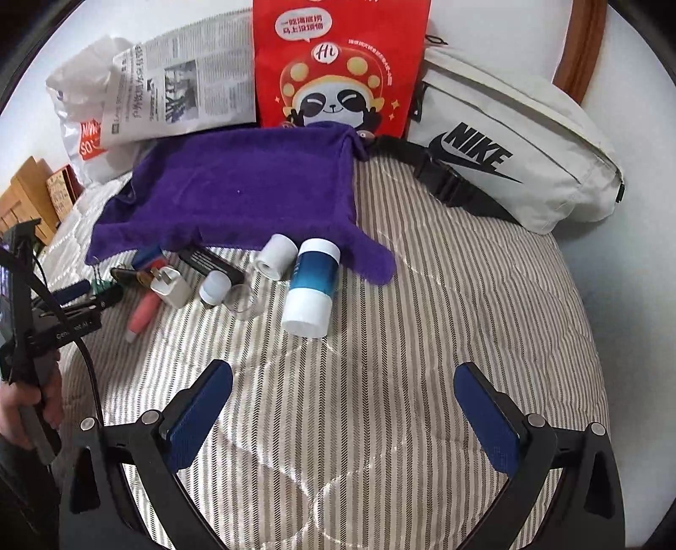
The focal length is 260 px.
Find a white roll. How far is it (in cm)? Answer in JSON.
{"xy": [276, 256], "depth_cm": 21.4}
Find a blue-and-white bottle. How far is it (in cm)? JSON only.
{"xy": [311, 288], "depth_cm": 19.1}
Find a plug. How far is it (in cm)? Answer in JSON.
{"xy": [171, 288], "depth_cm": 19.0}
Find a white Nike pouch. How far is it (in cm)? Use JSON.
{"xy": [520, 157], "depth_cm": 23.7}
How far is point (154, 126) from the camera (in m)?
0.267
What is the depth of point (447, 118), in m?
0.278
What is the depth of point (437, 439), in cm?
16.5
